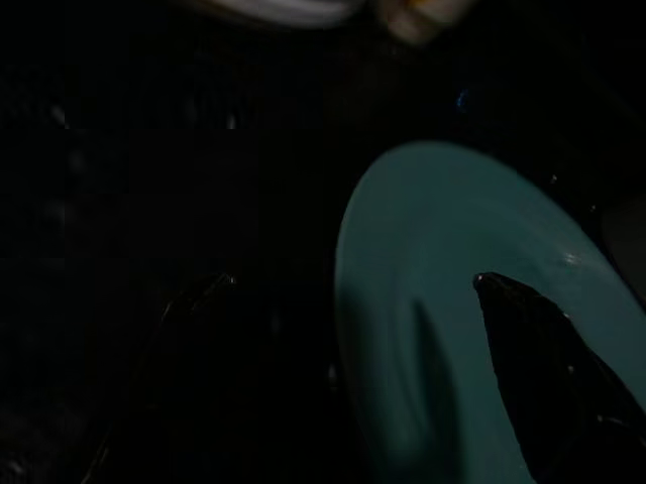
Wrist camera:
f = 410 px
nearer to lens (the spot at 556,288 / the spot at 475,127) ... The spot at 556,288
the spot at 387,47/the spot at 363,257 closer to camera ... The spot at 363,257
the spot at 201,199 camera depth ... 13.9 cm
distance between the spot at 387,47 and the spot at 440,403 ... 23.6 cm
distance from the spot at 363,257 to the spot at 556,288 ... 14.4 cm
